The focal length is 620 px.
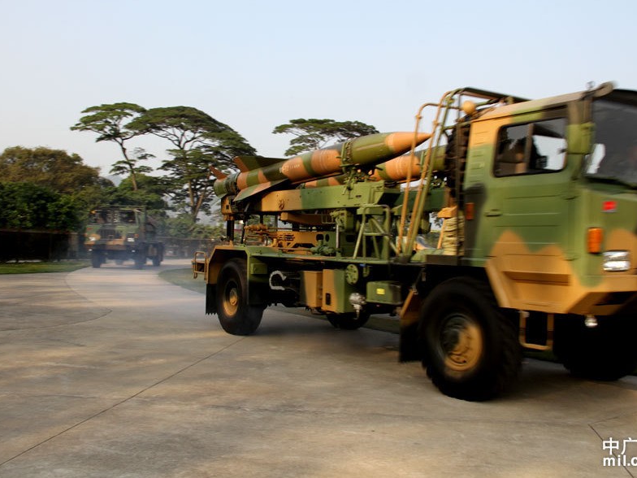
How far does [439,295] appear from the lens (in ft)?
19.9

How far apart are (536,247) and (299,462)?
8.81 feet

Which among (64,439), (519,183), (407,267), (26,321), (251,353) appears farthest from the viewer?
(26,321)

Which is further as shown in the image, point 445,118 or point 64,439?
point 445,118

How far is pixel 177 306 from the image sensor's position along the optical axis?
526 inches

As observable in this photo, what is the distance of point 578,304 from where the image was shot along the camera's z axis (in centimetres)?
497

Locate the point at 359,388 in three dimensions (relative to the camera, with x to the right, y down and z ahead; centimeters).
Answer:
(42, 152, 635)

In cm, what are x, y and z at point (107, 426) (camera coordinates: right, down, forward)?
(-165, 146, 490)

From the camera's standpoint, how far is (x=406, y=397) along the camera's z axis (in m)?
6.02

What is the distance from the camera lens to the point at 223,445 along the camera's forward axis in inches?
177

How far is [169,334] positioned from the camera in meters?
9.60

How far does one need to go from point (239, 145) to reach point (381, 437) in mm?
36185

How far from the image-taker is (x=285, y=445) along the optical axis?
4498mm

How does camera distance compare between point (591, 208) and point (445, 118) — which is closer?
point (591, 208)

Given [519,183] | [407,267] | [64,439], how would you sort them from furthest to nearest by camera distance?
[407,267] → [519,183] → [64,439]

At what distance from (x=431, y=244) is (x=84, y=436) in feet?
14.0

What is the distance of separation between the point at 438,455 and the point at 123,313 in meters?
8.74

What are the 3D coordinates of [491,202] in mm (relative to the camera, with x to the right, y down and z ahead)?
(1619, -345, 5777)

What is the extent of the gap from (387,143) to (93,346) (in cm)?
472

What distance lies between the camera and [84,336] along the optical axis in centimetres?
913

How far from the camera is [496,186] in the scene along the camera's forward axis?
576 cm

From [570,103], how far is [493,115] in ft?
2.94
